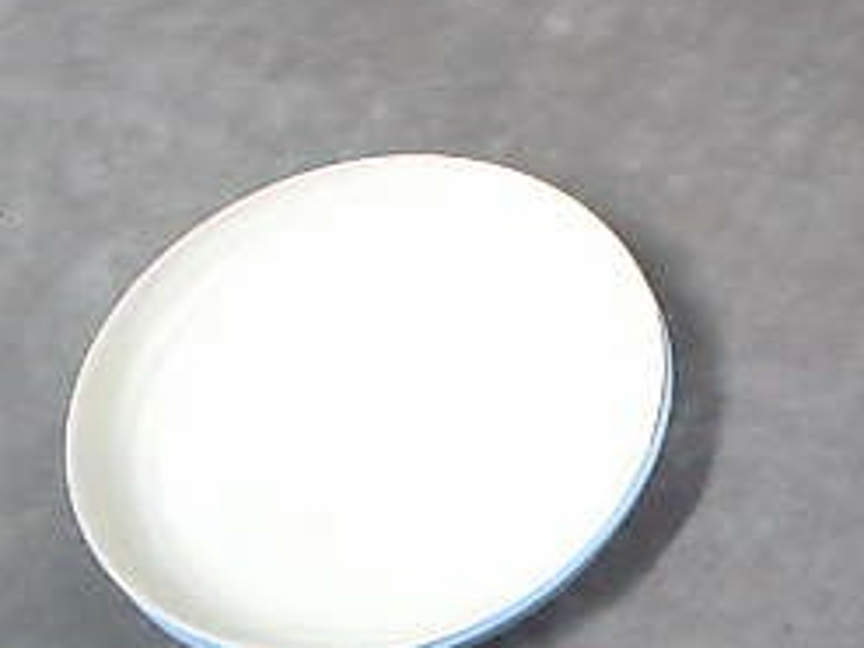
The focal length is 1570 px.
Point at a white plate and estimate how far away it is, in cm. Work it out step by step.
Pixel: (365, 418)
Edges: (115, 584), (621, 246)
Span in the image = √((621 - 115)² + (584 - 246)²) = 609 px
Actual span ≈ 20.0 cm
Distance = focal length × actual span / span in the image = 1570 × 20.0 / 609 = 51.6 cm
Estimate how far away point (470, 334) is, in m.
0.552
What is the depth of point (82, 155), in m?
0.673
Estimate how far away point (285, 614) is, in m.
0.498
